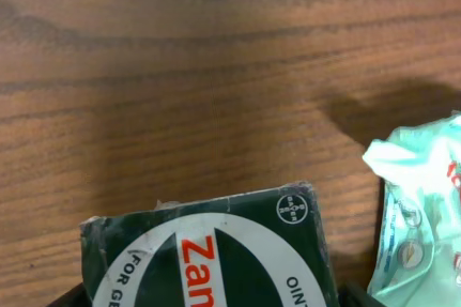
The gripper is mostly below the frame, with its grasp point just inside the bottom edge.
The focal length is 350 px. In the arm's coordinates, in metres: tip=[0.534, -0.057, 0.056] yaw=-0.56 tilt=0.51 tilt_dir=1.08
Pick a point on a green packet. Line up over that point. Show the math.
Green packet: pixel (211, 286)
Spot straight below the gripper: (208, 302)
Offset right in the picture ≈ 0.001 m
Offset up in the picture ≈ 0.009 m
Picture right, in the arm's axes = (cos(yaw), sin(yaw)) = (cos(-0.56), sin(-0.56)) = (0.847, -0.531)
Picture up, in the arm's axes = (-sin(yaw), cos(yaw)) = (0.531, 0.847)
Move = offset right × picture right + offset up × picture up = 0.001 × (0.847, -0.531) + 0.009 × (0.531, 0.847) = (0.006, 0.007) m
Goal = tip + move = (0.534, -0.057) + (0.006, 0.007) = (0.540, -0.050) m
Distance to move = √(0.006² + 0.007²) = 0.009 m
Lined up already (within 0.02 m)? 0.009 < 0.02, so yes
